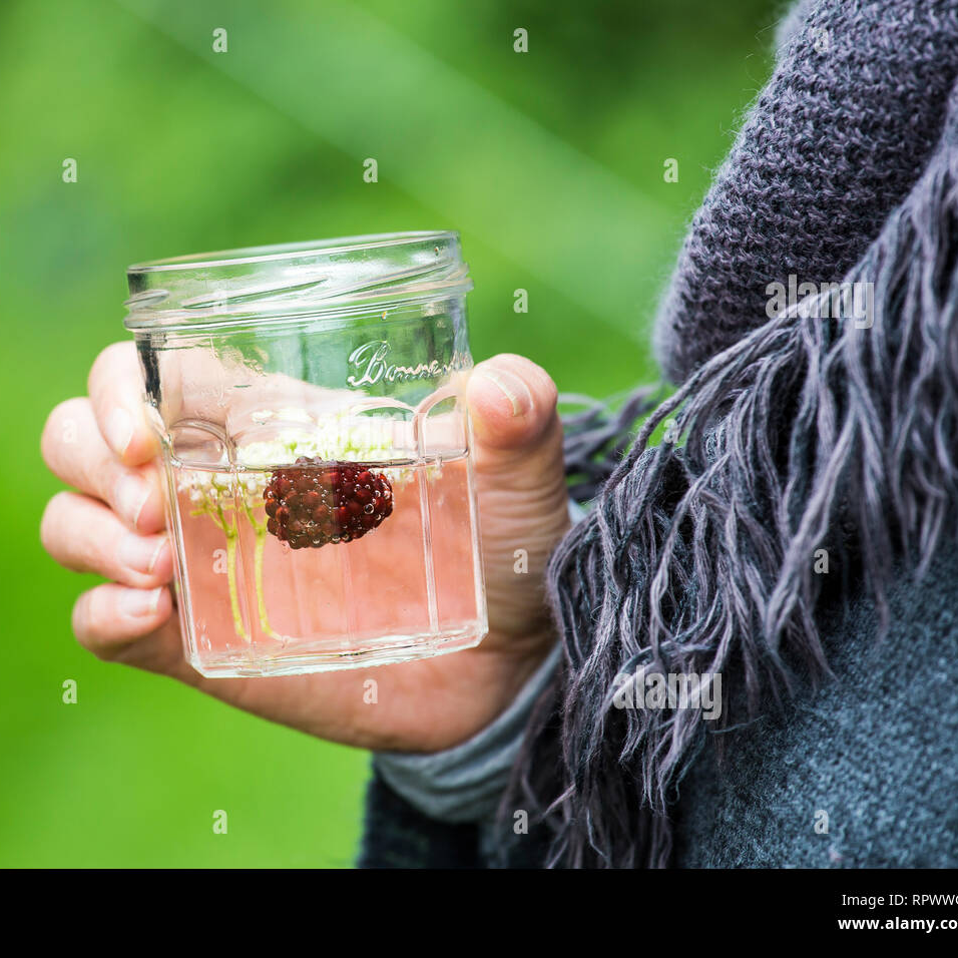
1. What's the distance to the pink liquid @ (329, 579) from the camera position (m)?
~0.392m
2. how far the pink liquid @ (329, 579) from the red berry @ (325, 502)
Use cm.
~1.9cm
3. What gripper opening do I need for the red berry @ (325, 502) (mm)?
~19mm
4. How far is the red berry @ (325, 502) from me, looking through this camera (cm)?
~38.5cm
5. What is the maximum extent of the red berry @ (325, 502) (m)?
~0.030m
